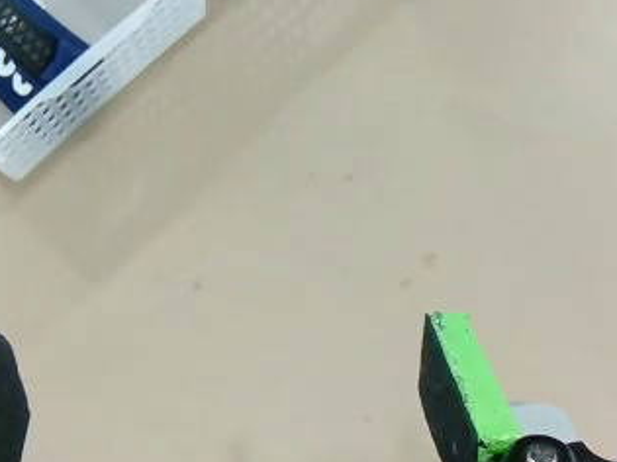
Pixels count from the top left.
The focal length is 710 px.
### How far is the surface at (357, 139) from where the picture was taken, in cm? Number only.
52.3

### What's the camera's distance to the surface at (241, 415), in cm? Number only.
47.2

### Depth of the surface at (545, 365) from the viewer, in cm? Number only.
44.1

### What depth does the camera see the surface at (614, 130) at, in cm? Number only.
48.4

### Camera-to-surface at (120, 312) range, in cm? Number only.
51.4

### What's the spatial distance between the surface at (120, 312) and the surface at (357, 139), in cm? Number only.
21.7

